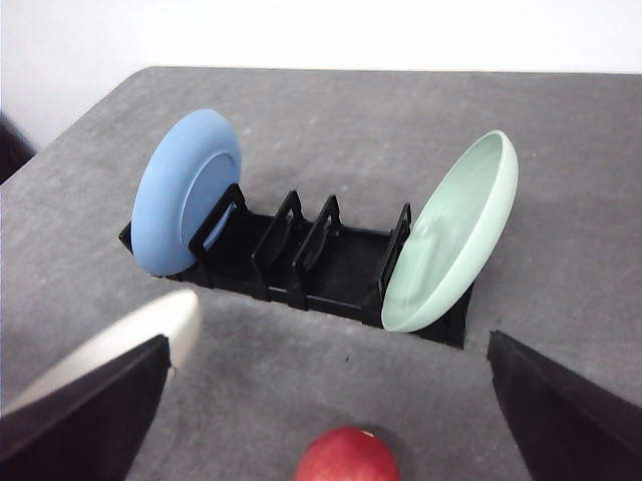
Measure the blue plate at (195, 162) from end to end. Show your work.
Physical span ≈ 18.2 cm
Edge pixels: (142, 266), (222, 117)
Apparent span = √((222 - 142)² + (266 - 117)²) = 169 px
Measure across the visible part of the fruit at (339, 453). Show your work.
Physical span ≈ 6.6 cm
Edge pixels: (304, 453), (390, 453)
Apparent span = 390 - 304 = 86 px
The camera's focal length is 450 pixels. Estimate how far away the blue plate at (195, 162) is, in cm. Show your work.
Distance from the camera = focal length × physical span / apparent span = 450 × 18.2 / 169 = 48.5 cm
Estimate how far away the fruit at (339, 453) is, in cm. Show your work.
Distance from the camera = focal length × physical span / apparent span = 450 × 6.6 / 86 = 34.5 cm
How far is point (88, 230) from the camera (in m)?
0.686
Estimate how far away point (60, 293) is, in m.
0.611
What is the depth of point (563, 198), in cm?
51.9
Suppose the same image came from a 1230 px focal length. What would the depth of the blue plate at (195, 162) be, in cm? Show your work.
Distance from the camera = focal length × physical span / apparent span = 1230 × 18.2 / 169 = 132.5 cm
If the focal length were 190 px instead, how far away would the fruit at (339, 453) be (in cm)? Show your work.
Distance from the camera = focal length × physical span / apparent span = 190 × 6.6 / 86 = 14.6 cm
